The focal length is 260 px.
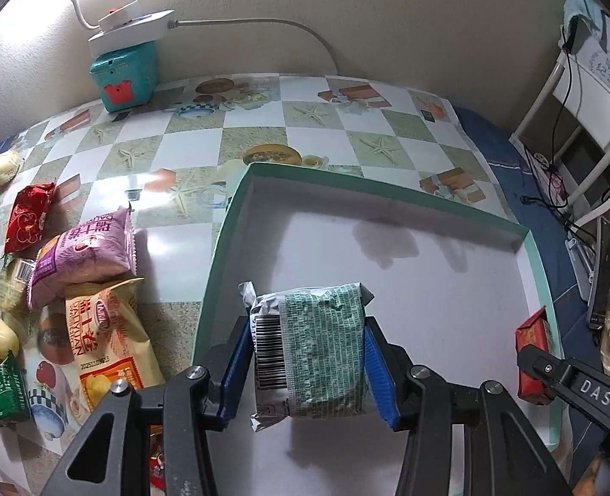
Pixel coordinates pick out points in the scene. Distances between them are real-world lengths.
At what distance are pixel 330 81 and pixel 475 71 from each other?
29.5 centimetres

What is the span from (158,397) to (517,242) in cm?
32.3

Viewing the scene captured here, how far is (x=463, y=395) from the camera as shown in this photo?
2.53 inches

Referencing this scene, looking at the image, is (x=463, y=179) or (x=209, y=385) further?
(x=463, y=179)

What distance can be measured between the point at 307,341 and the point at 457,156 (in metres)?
0.313

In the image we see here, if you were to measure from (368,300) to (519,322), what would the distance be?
0.624 ft

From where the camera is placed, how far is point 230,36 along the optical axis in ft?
0.858

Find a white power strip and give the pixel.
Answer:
[131, 27]

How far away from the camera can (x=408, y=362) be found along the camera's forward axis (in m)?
0.080

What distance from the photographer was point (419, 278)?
0.185m

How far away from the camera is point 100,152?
0.690ft

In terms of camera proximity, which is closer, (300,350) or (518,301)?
(300,350)

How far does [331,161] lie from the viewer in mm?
236

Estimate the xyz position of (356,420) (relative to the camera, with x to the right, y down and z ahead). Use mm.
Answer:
(31, 103, 129)

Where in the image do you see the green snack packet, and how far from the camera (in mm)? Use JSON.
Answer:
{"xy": [322, 346], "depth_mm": 102}

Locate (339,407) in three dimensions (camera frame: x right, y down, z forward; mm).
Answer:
(15, 69, 97)

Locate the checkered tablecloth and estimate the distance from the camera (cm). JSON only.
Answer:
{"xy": [262, 125], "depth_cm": 25.2}

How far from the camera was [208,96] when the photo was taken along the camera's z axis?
0.278m

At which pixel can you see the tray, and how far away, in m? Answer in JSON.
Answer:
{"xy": [214, 270], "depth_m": 0.149}

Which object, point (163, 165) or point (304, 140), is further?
point (304, 140)

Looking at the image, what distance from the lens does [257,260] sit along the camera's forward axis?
17.2 centimetres
